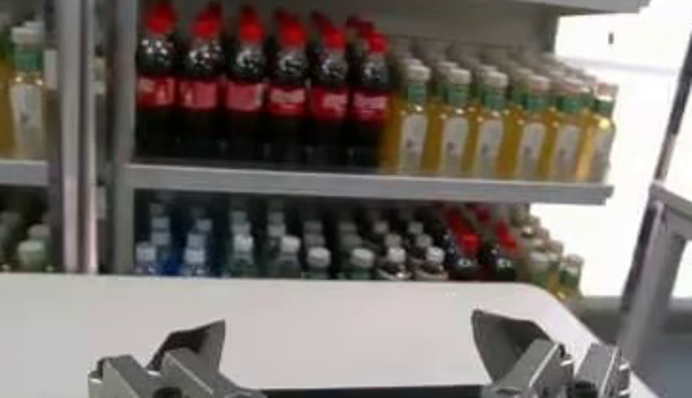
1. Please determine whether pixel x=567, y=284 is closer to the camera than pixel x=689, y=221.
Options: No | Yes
No
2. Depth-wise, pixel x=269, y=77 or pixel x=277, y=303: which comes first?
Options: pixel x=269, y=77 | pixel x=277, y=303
pixel x=277, y=303
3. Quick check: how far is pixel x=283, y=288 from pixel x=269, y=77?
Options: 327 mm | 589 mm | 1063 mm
589 mm
